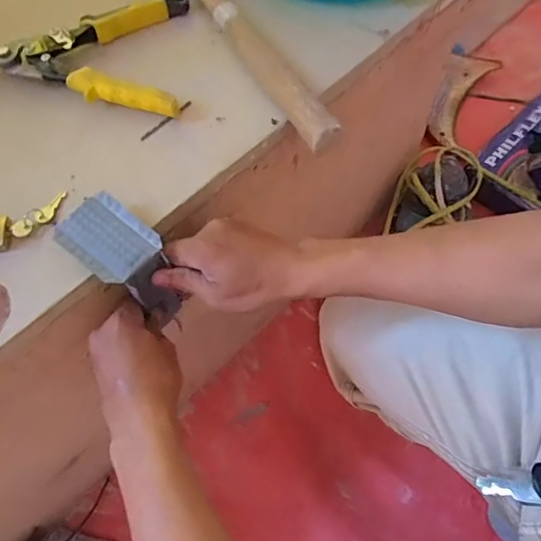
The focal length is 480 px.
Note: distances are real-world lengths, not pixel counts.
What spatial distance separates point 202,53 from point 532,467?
48.5cm

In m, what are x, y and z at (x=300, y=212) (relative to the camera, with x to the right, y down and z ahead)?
(0.036, -0.070, 0.582)

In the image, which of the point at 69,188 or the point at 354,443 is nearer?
the point at 69,188

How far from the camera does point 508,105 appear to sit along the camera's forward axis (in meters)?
0.991

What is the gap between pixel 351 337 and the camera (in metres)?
0.504

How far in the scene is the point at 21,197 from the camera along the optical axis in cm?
41.6

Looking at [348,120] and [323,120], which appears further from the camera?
[348,120]

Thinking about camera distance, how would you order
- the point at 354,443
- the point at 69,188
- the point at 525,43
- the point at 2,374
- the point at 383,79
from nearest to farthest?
the point at 2,374, the point at 69,188, the point at 383,79, the point at 354,443, the point at 525,43

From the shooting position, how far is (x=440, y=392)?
1.497 ft

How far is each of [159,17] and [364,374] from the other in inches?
17.20

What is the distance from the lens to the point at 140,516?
0.982 feet

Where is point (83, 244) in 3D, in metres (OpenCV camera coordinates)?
(-0.146, -0.020, 0.372)

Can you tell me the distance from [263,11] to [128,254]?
32.2 cm

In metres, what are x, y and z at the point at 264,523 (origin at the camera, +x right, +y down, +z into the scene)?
(-0.008, 0.333, 0.633)

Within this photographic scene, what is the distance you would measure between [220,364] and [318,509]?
9.73 inches

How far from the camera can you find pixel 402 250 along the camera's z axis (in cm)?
36.5

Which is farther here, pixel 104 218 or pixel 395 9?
pixel 395 9

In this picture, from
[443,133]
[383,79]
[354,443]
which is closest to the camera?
[383,79]

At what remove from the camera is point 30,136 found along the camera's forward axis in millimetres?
436

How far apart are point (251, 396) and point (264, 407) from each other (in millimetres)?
26

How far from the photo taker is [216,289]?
38.3 cm

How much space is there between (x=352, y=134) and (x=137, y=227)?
1.004 ft

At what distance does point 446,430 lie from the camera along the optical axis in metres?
0.451
